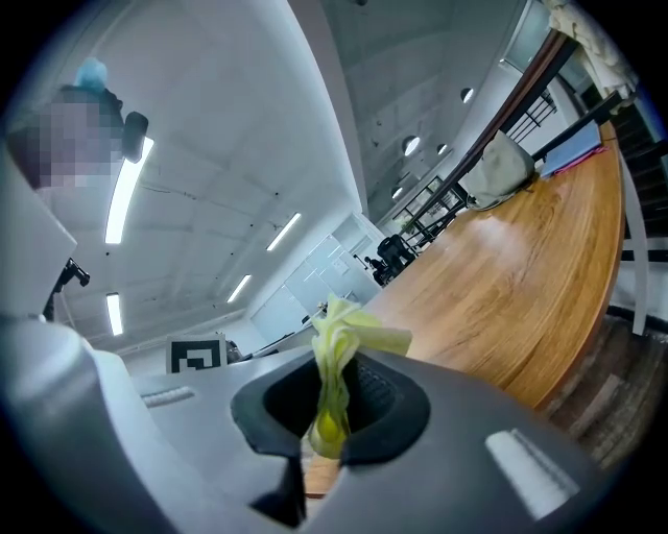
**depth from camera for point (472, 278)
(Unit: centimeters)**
29.4 centimeters

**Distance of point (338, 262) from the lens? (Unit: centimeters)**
446.0 centimeters

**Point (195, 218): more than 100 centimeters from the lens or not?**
yes

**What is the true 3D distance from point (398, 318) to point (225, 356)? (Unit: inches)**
18.8 inches

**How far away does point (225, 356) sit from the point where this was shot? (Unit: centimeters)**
12.6 centimeters

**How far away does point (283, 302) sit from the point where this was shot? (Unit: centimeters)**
485.4 centimeters

